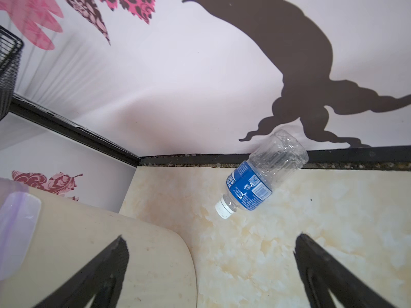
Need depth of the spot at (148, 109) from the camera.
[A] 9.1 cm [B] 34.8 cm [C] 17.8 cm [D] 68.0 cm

B

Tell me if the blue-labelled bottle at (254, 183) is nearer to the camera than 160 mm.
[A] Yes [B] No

B

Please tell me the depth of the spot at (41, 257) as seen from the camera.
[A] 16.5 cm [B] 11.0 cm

A

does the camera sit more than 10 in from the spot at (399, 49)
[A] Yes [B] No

B

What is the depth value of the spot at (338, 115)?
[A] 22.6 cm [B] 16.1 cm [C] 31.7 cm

A

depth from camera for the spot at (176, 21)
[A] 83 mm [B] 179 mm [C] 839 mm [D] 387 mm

B

